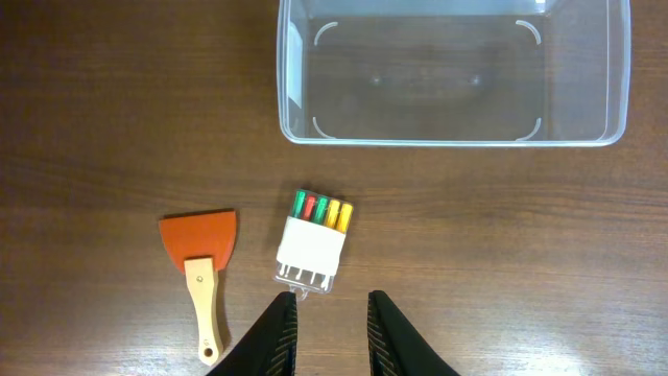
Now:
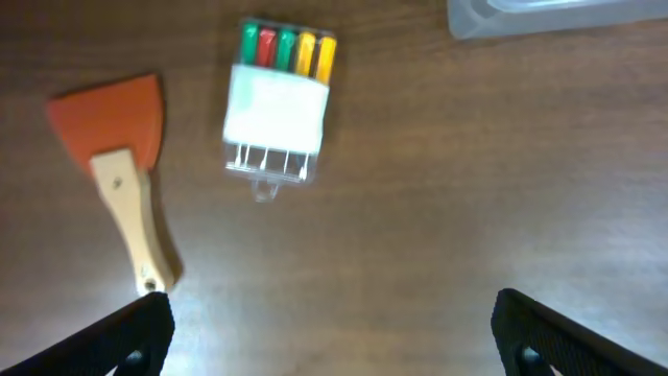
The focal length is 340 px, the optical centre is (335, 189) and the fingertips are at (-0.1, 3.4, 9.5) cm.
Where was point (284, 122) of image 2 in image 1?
[316, 255]
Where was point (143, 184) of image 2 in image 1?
[215, 280]
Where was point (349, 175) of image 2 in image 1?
[353, 288]
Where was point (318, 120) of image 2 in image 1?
[337, 254]
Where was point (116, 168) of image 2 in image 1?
[200, 269]
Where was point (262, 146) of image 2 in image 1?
[298, 267]
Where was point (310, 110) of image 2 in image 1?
[332, 247]
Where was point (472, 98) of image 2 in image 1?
[434, 246]
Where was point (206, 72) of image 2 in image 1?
[268, 213]
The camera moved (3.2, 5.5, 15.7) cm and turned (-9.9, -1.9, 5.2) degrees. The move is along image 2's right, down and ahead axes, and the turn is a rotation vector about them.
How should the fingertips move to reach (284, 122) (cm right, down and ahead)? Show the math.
Same point in image 1: (316, 255)
Lens distortion: small
With the camera's turn undone = (316, 255) rotated by (9.9, 1.9, -5.2) degrees = (331, 196)
Disparity in y = 196 - 122 = 74 px
Pixels from centre = 196 - 189 = 7 px
Depth = (focal length * move down - pixels from centre * move ahead) / disparity = (340 * 5.5 - 7 * 15.7) / 74 = (1870 - 109.9) / 74 = 1760.1 / 74 = 23.8 cm
Right of the camera = (x - centre x) * depth / focal length = (284 - 335) * 23.8 / 340 = -3.6 cm
Down from the camera = (y - centre y) * depth / focal length = (122 - 189) * 23.8 / 340 = -4.7 cm
From the fingertips = (right, down, depth) - fingertips = (-3.6, -4.7, 23.8) - (-0.1, 3.4, 9.5) = (-3.5, -8.1, 14.3) cm
If I closed now, would that point be between the fingertips? no
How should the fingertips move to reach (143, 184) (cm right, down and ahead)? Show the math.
Same point in image 1: (215, 280)
Lens distortion: small
With the camera's turn undone = (215, 280) rotated by (9.9, 1.9, -5.2) degrees = (237, 228)
Disparity in x = 237 - 143 = 94 px
Pixels from centre = 237 - 335 = -98 px
Depth = (focal length * move right - pixels from centre * move ahead) / disparity = (340 * 3.2 - (-98) * 15.7) / 94 = (1088 - (-1538.6)) / 94 = 2626.6 / 94 = 27.9 cm
Right of the camera = (x - centre x) * depth / focal length = (143 - 335) * 27.9 / 340 = -15.8 cm
Down from the camera = (y - centre y) * depth / focal length = (184 - 189) * 27.9 / 340 = -0.4 cm
From the fingertips = (right, down, depth) - fingertips = (-15.8, -0.4, 27.9) - (-0.1, 3.4, 9.5) = (-15.7, -3.8, 18.4) cm
If I closed now, would that point be between the fingertips? no
